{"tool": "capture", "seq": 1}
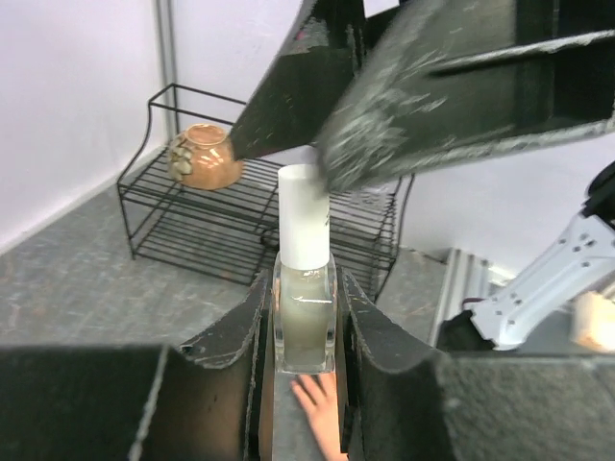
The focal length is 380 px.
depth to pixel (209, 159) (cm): 59.4
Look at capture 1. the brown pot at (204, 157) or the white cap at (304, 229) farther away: brown pot
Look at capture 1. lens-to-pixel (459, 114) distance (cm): 9.6
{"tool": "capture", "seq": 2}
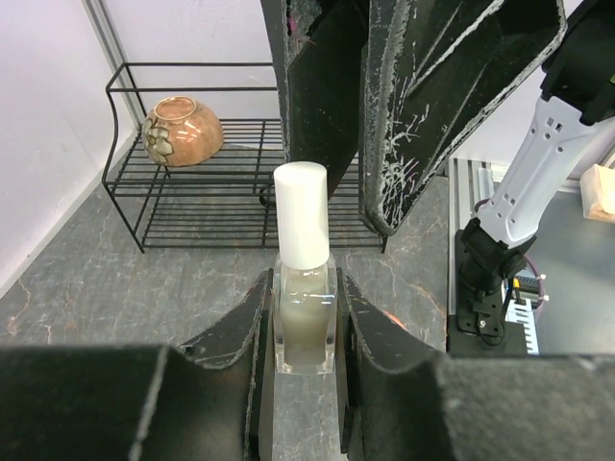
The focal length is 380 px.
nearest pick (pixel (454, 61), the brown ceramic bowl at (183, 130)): pixel (454, 61)
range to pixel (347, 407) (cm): 10.1
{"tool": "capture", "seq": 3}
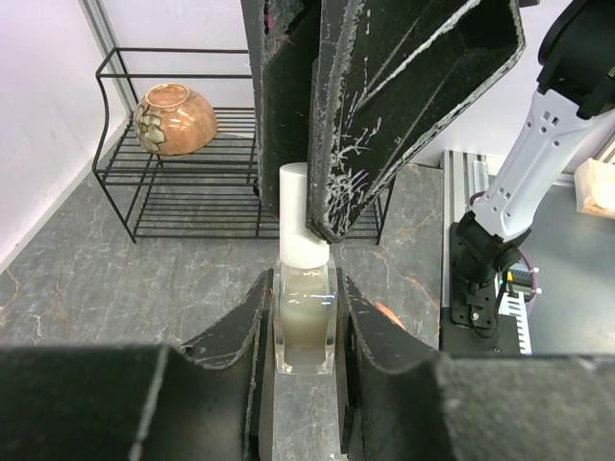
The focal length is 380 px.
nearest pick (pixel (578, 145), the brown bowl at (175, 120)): pixel (578, 145)
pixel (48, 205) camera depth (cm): 70.3
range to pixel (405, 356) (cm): 7.8
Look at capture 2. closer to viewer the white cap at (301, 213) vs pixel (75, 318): white cap at (301, 213)
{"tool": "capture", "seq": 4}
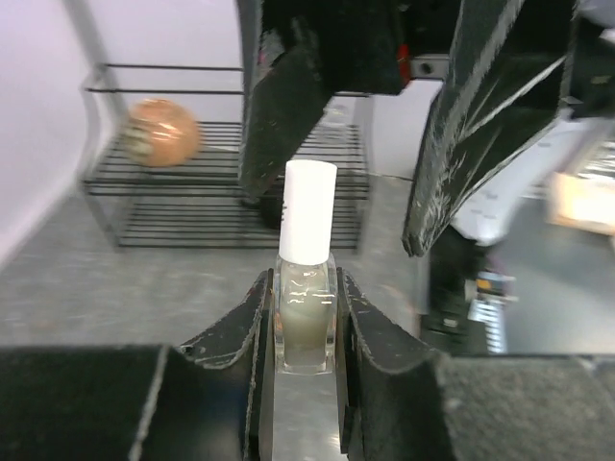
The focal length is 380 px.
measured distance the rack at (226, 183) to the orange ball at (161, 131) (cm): 21.5
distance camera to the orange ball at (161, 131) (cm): 57.7
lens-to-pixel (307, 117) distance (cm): 18.7
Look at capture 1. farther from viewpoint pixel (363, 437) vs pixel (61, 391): pixel (363, 437)
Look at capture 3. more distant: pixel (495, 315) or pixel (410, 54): pixel (495, 315)
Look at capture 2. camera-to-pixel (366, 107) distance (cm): 9.4
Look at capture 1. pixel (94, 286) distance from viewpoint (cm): 61.2
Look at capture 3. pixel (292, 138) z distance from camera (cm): 11.9
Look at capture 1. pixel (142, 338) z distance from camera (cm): 56.5
